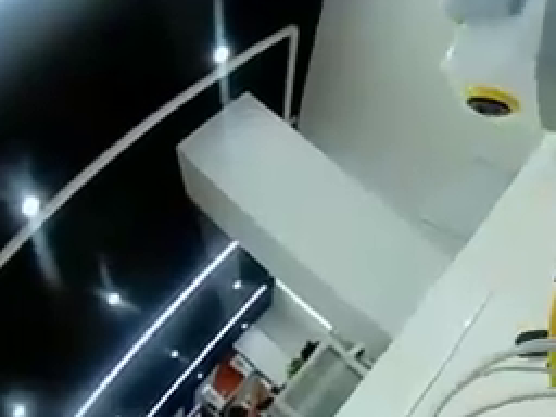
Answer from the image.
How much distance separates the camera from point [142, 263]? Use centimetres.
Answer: 408.7 cm
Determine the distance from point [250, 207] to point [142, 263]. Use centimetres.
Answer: 166.3 cm
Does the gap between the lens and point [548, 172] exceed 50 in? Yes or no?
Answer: No
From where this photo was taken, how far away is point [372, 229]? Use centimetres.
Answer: 285.0 cm
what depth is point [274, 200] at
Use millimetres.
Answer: 2951 mm
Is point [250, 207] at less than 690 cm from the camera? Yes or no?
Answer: Yes
